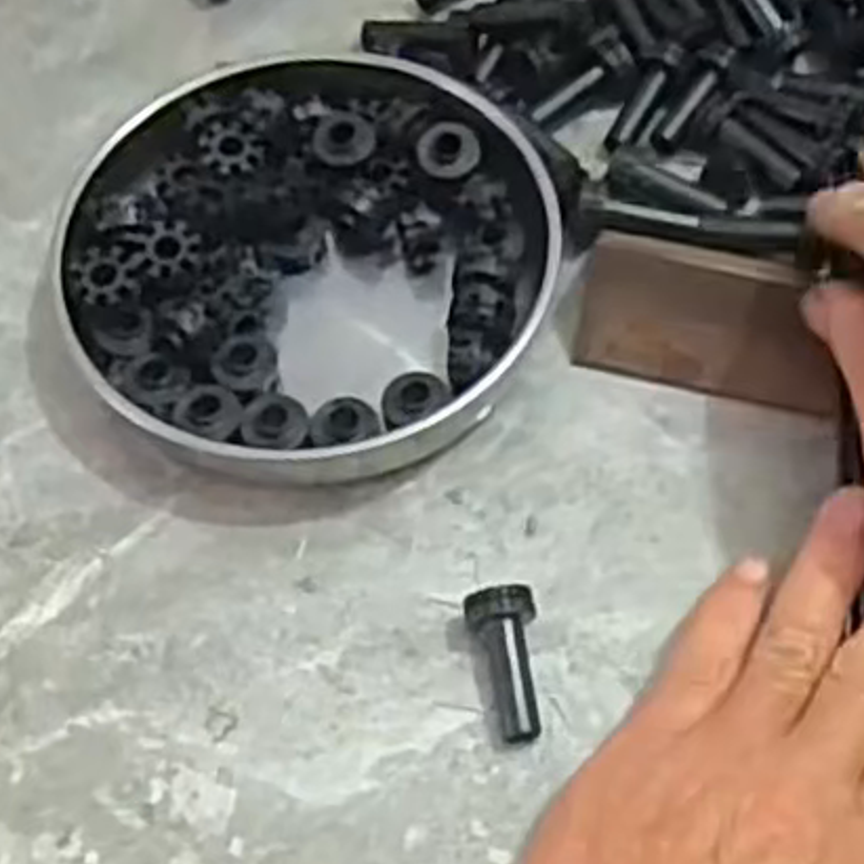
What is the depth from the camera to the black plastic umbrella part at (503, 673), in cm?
35.6
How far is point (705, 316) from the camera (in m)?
0.386
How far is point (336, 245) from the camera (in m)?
0.389
